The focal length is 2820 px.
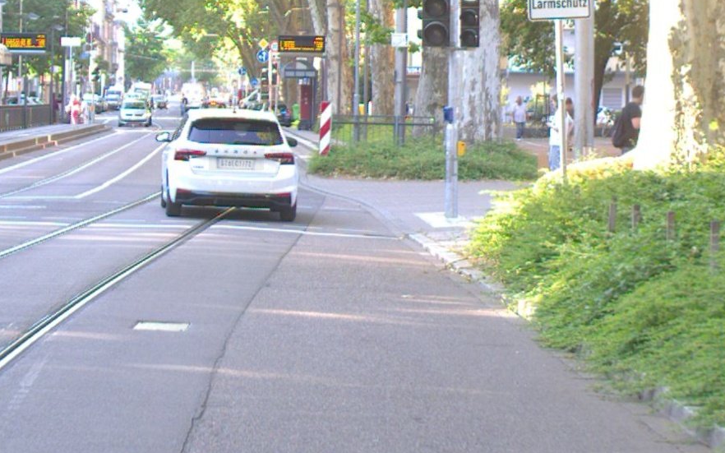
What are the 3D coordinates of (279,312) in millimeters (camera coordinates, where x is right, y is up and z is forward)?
(-616, -626, 20846)

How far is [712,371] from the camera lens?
14709mm

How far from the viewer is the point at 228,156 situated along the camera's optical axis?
35944 millimetres

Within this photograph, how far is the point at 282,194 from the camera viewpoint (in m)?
36.0

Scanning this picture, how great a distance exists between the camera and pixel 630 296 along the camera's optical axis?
61.9ft

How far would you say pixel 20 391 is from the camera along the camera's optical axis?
14.4 meters

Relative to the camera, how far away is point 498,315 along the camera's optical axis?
840 inches

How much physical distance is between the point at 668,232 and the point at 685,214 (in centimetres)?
51

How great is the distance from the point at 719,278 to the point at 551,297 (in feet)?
15.0

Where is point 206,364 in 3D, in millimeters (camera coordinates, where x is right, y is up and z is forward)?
(-902, -792, 16285)

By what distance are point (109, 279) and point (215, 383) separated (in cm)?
795

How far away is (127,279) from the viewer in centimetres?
2340

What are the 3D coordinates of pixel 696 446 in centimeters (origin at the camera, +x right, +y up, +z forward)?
(158, -103, 1340)

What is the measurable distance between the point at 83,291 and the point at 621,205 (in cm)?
488

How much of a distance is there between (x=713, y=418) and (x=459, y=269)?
43.9ft

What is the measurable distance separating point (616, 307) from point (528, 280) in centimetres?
590

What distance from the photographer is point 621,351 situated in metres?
17.2

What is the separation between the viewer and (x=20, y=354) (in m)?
16.7
